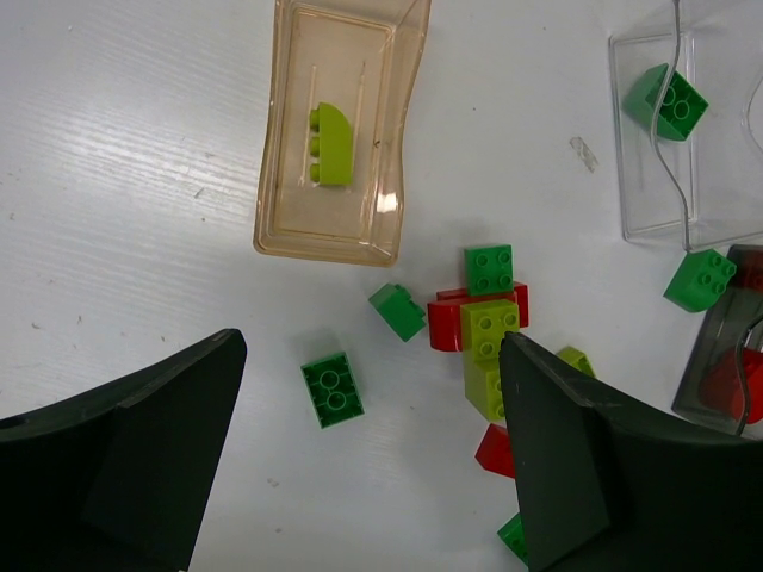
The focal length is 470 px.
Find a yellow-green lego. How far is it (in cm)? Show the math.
Location: (332, 143)
Edge pixels: (331, 105), (331, 185)
Size in the image = 185 - 105 = 80 px
Real size ≈ 4.6 cm
Depth = focal length * real size / size in the image = 470 * 4.6 / 80 = 27.0 cm
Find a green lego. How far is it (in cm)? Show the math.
Location: (703, 277)
Edge pixels: (684, 309), (717, 252)
Size in the image = sqrt((717 - 684)^2 + (309 - 252)^2) = 66 px
Real size ≈ 5.1 cm
Depth = focal length * real size / size in the image = 470 * 5.1 / 66 = 36.3 cm
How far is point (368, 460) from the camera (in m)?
0.357
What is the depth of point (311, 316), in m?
0.330
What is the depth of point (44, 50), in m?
0.272
